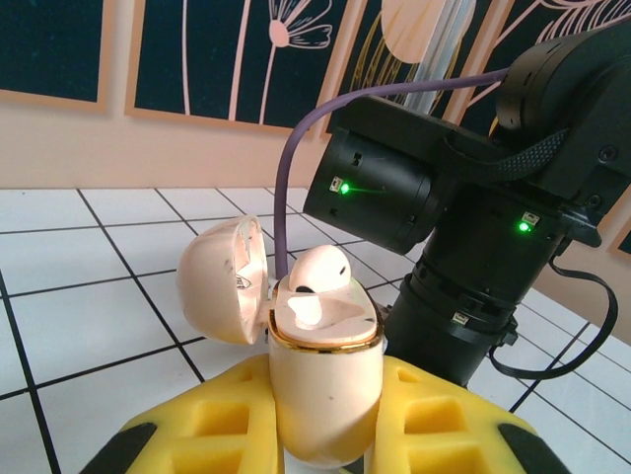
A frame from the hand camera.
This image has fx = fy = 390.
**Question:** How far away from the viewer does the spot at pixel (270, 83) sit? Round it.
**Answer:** 60 centimeters

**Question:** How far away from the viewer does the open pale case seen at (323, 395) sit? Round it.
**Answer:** 7 centimeters

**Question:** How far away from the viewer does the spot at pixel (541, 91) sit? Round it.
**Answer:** 15 centimeters

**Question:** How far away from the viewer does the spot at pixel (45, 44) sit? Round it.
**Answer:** 40 centimeters

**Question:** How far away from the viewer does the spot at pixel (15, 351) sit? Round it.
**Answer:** 27 centimeters

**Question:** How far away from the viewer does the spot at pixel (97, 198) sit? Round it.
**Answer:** 49 centimeters

